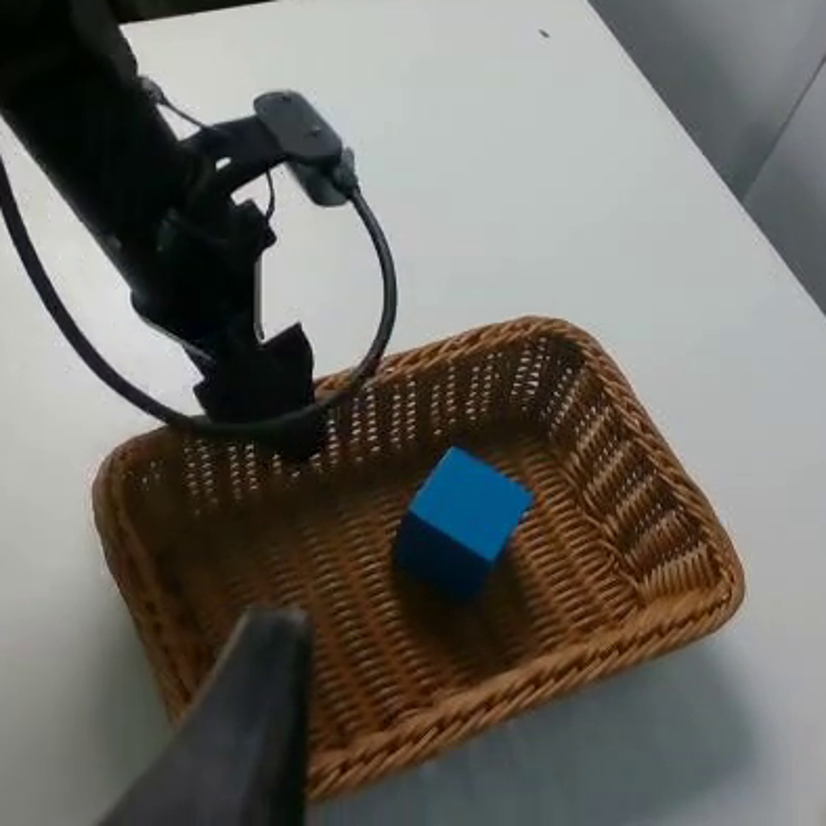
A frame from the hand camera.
<question>Could you tell me how far apart the blue cube at pixel (455,531) and the woven wicker basket at pixel (617,573) really are?</question>
<answer>0.12 metres</answer>
<question>Edge to edge, how wide is the blue cube at pixel (455,531)?</question>
<answer>0.05 metres</answer>
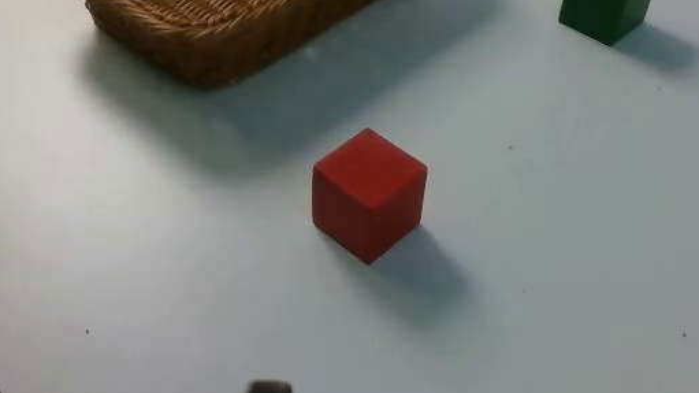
<question>Edge to edge, how wide is the red cube at pixel (370,186)?</question>
<answer>0.07 metres</answer>
